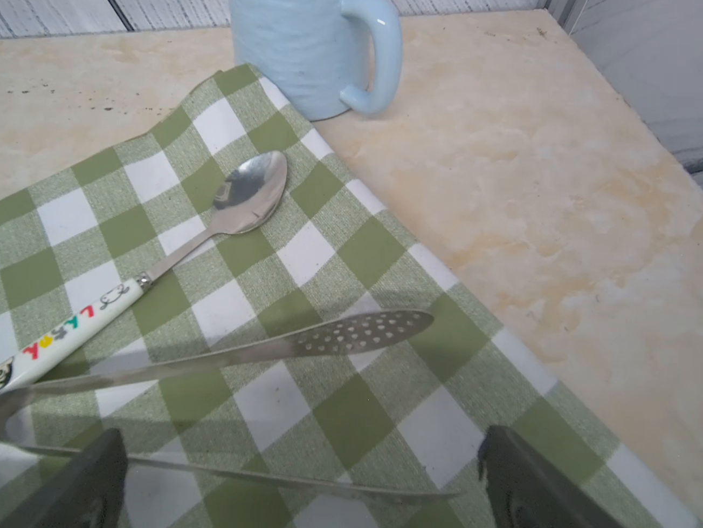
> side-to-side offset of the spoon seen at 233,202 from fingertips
left 4.1 centimeters
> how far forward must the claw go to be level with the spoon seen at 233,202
11.3 centimeters
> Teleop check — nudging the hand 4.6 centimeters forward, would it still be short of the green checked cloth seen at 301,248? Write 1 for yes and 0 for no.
1
